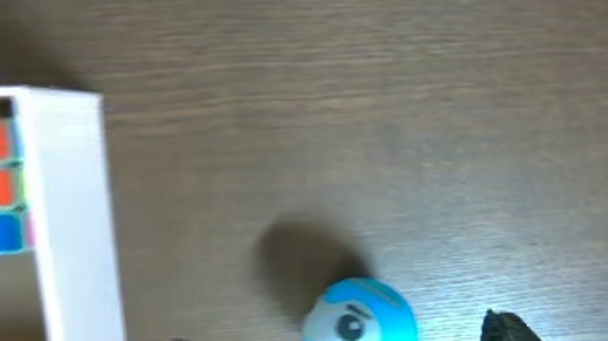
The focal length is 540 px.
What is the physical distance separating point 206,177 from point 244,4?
9.4cm

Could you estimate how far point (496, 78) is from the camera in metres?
0.30

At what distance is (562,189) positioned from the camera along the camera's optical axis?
31.8 cm

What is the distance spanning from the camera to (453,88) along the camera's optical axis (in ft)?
0.99

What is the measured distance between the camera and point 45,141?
189mm

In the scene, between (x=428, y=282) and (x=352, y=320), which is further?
(x=428, y=282)

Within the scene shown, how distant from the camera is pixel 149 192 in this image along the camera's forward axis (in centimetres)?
28.6

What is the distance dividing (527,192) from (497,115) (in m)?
0.05

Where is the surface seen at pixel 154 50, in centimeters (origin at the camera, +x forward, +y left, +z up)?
(27.8, 7.7, 6.2)

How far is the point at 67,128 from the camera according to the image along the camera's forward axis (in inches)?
8.56

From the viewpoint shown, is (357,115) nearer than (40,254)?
No

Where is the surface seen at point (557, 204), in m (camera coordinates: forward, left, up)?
(0.319, -0.152, -0.020)

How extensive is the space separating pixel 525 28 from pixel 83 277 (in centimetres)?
26.3

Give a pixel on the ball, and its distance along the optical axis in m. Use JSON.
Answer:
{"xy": [358, 335], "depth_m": 0.251}

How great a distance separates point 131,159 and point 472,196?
0.629ft

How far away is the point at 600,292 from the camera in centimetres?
33.1

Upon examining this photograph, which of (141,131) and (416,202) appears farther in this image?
(416,202)

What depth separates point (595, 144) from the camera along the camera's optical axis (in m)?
0.32
